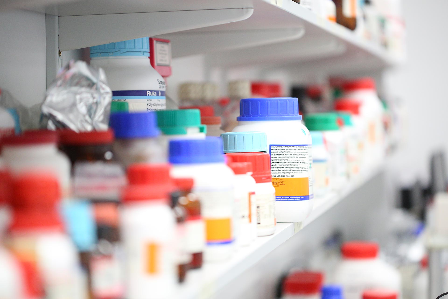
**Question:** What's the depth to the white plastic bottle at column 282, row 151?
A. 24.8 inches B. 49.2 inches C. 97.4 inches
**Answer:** B

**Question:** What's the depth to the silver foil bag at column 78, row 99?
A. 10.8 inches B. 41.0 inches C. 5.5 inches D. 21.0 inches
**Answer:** B

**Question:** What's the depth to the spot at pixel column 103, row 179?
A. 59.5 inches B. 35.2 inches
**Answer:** B

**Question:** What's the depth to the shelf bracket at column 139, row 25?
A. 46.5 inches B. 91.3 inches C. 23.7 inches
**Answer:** A

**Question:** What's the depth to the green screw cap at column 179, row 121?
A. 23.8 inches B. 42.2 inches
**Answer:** B

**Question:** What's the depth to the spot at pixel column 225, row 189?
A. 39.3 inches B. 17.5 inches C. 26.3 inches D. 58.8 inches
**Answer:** A

